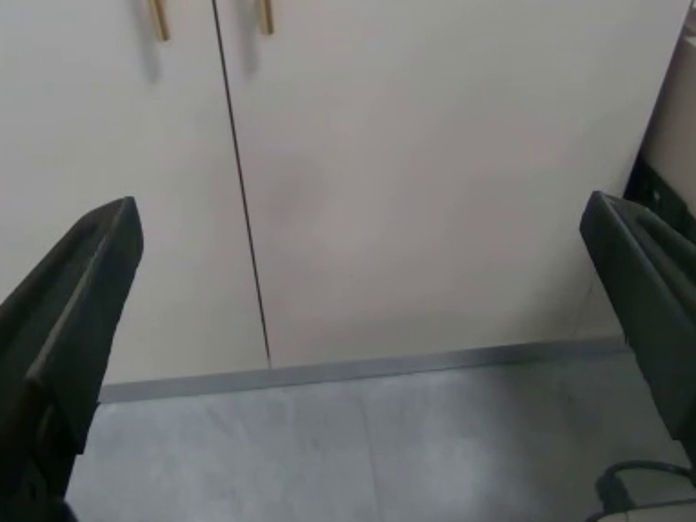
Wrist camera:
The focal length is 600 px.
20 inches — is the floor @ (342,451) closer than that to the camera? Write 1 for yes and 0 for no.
0
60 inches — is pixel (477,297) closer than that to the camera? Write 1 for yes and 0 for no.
1
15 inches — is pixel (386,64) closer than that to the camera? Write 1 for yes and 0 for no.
0
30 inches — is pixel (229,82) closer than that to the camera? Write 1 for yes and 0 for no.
1
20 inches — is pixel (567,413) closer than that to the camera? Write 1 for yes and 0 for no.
0
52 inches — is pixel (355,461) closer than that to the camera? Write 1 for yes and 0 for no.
1
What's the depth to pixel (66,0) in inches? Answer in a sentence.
The image puts pixel (66,0) at a depth of 16.9 inches.
